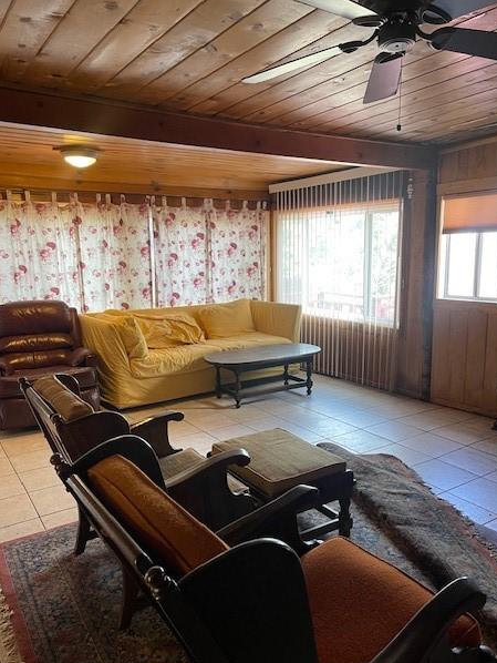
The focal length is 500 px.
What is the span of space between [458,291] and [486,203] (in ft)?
2.61

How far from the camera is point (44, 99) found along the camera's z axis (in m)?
2.64

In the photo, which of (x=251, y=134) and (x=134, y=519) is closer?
(x=134, y=519)

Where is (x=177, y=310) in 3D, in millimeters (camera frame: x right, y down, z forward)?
(-809, -232, 5730)

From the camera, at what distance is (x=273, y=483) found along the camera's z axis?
7.40 ft

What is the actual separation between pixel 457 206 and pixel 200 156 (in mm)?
2369

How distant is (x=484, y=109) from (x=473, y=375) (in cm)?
222

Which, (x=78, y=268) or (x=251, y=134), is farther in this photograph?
(x=78, y=268)

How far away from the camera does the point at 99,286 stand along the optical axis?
5.56 m

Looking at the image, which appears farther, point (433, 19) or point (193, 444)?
point (193, 444)

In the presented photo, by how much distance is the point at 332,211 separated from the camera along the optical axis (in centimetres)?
571

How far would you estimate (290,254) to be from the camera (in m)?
6.38

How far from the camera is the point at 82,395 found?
4276 mm

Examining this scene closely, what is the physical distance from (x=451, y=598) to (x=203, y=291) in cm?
537

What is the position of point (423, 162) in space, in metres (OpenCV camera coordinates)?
(1.56, -1.50, 4.50)

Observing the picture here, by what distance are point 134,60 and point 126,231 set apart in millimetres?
3462

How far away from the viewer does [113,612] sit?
2027mm

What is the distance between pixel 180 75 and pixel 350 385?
3.86 metres

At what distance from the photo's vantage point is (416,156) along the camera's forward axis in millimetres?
4445

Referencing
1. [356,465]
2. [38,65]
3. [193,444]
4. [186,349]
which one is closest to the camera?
[38,65]

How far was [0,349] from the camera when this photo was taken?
451cm

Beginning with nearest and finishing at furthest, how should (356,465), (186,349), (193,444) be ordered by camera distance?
(356,465) < (193,444) < (186,349)

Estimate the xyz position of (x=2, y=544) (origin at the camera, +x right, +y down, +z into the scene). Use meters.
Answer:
(-1.24, 1.07, 2.51)
